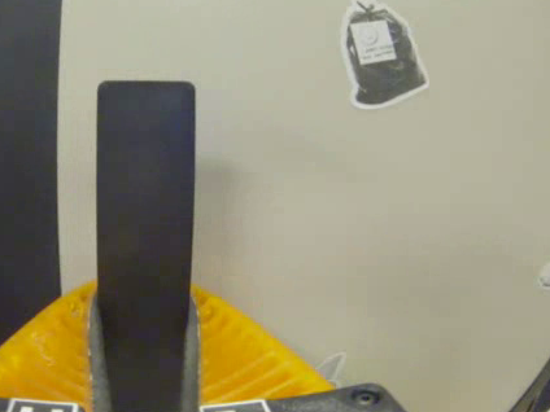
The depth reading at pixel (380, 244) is 0.180 m.
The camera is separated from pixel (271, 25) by 0.159 m.
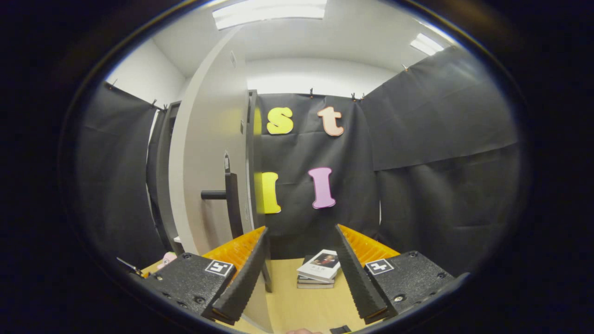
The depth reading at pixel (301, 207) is 1.121 m.
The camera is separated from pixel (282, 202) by 1.101 m.
